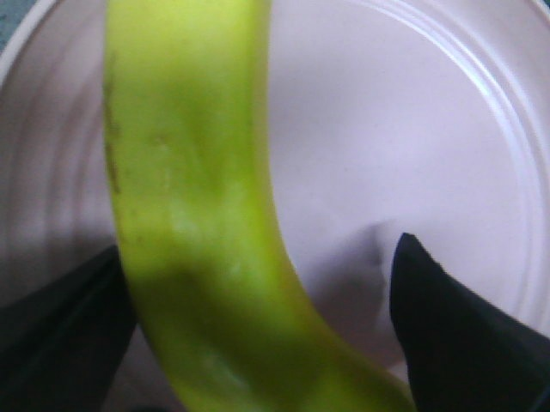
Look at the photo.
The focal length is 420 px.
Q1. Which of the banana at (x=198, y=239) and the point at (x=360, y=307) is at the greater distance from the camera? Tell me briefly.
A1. The point at (x=360, y=307) is deeper.

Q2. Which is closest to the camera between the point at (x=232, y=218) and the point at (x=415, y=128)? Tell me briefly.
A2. the point at (x=232, y=218)

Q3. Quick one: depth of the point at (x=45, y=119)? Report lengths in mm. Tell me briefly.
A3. Close to 109 mm.

